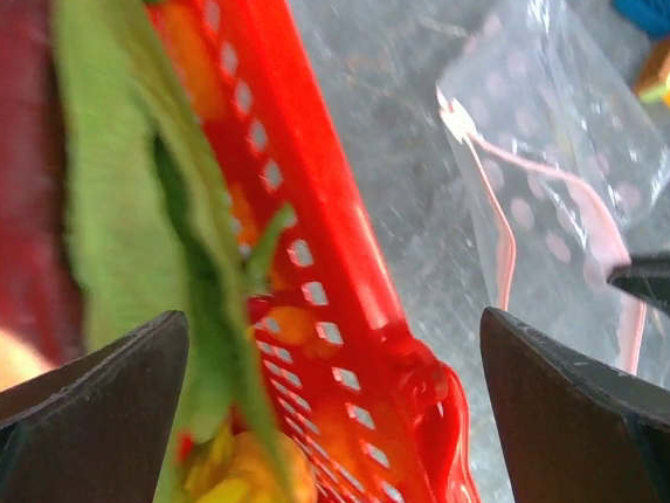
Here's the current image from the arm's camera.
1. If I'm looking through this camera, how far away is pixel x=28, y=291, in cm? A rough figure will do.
About 21 centimetres from the camera.
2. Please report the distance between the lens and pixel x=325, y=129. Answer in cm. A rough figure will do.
It's about 16 centimetres away.
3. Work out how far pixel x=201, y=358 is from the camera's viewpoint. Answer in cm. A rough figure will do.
It's 19 centimetres away.
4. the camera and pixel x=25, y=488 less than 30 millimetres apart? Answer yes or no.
No
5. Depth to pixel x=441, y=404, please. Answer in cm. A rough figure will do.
Roughly 15 centimetres.
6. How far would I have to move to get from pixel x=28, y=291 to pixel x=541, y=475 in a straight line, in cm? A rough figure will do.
The distance is about 20 centimetres.
